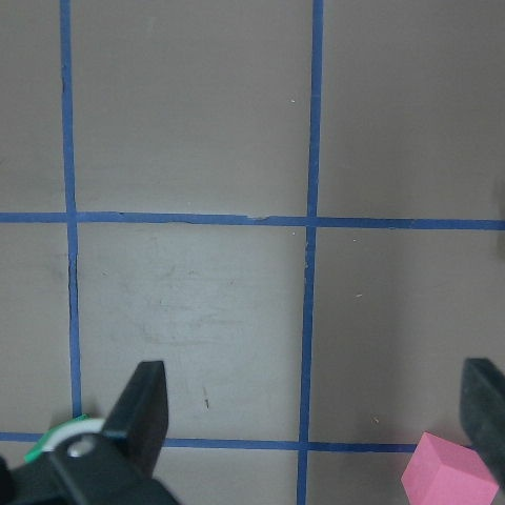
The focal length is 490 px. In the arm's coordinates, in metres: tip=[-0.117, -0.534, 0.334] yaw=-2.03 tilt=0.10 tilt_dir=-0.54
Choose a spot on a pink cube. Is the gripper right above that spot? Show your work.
Pink cube: at (445, 473)
Where the gripper would land: (295, 252)
Offset right in the image: about 0.136 m
Offset up in the image: about -0.200 m
Image right, in the arm's axes = (cos(yaw), sin(yaw)) = (cos(-2.03), sin(-2.03)) = (-0.443, -0.896)
Image up, in the arm's axes = (-sin(yaw), cos(yaw)) = (0.896, -0.443)
Move = offset right * image right + offset up * image up = 0.136 * (-0.443, -0.896) + (-0.200) * (0.896, -0.443) = (-0.239, -0.033) m
New position = tip + move = (-0.117, -0.534) + (-0.239, -0.033) = (-0.356, -0.567) m
Distance to move = sqrt((-0.239)^2 + (-0.033)^2) = 0.241 m
Lined up (within 0.02 m)? 0.241 >= 0.02, so no
